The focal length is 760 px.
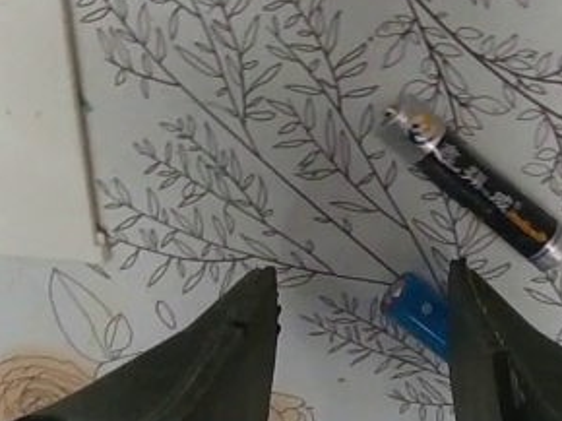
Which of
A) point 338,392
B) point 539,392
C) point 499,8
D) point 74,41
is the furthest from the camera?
point 338,392

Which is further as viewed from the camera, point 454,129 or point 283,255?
point 283,255

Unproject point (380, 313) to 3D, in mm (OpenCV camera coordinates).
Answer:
(22, 22, 163)

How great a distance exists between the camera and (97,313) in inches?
7.05

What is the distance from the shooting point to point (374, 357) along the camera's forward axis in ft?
0.552

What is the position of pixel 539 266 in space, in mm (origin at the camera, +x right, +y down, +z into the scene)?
(49, 11, 141)

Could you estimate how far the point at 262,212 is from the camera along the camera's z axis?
15.8 cm

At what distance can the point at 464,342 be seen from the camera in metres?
0.118

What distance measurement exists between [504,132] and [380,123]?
23 millimetres

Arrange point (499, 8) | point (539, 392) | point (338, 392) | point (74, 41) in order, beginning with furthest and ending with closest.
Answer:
1. point (338, 392)
2. point (74, 41)
3. point (499, 8)
4. point (539, 392)

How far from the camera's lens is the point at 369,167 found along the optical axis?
14.8cm

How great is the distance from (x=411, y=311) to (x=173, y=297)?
0.053 metres

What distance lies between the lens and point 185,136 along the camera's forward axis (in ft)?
0.505

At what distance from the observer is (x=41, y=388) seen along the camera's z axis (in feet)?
0.635

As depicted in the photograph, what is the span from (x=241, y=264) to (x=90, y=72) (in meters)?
0.049

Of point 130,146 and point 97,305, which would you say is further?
point 97,305

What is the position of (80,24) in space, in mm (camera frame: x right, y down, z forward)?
(-38, -35, 148)

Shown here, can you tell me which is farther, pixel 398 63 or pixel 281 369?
pixel 281 369

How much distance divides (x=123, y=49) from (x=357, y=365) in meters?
0.083

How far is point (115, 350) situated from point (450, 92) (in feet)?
0.324

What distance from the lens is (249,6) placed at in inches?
5.47

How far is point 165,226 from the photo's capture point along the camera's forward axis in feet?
0.539
